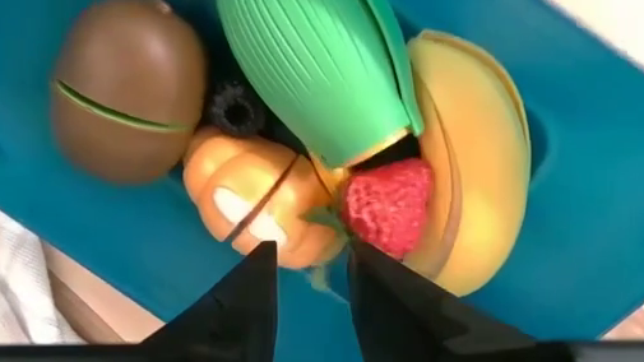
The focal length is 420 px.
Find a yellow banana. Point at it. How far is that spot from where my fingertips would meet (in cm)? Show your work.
Where the fingertips would meet: at (318, 257), depth ≈ 10.9 cm
Yellow banana: at (485, 159), depth ≈ 13.1 cm
Ahead = object depth - fingertip depth = 13.1 - 10.9 = 2.2 cm
Right of the fingertips ≈ 5.5 cm
Down from the fingertips ≈ -2.7 cm
Straight-line distance = sqrt(ahead^2 + right^2 + down^2) = sqrt(2.2^2 + 5.5^2 + (-2.7)^2) = 6.5 cm
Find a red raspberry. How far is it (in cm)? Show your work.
Position in the image: (385, 205)
Edges: (349, 182), (428, 218)
Span in the image = sqrt((428 - 349)^2 + (218 - 182)^2) = 87 px
True span ≈ 3.0 cm
Distance from the camera = focal length * true span / span in the image = 420 * 3.0 / 87 = 14.5 cm
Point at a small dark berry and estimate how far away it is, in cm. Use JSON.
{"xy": [234, 108], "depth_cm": 14.8}
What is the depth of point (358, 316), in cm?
9.4
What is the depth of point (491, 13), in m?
0.104
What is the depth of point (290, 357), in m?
0.141
